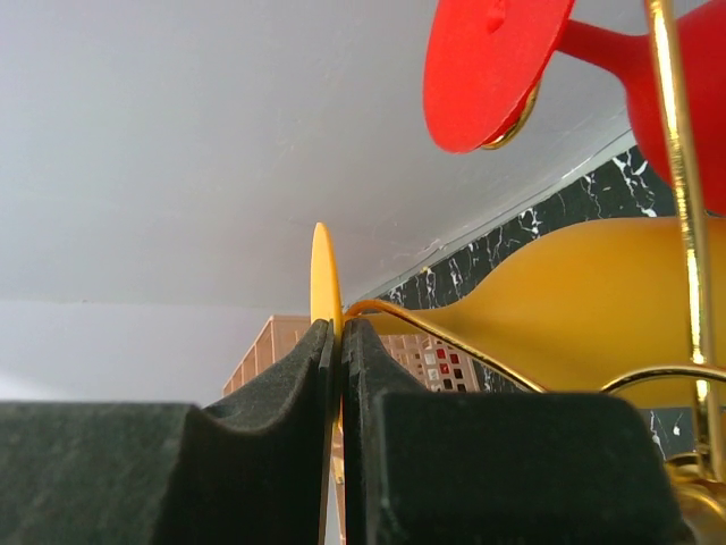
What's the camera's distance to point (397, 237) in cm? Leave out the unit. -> 68.1
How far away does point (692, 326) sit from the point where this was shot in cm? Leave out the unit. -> 13.2
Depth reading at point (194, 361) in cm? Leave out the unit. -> 90.4
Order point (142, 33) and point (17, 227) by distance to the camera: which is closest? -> point (142, 33)
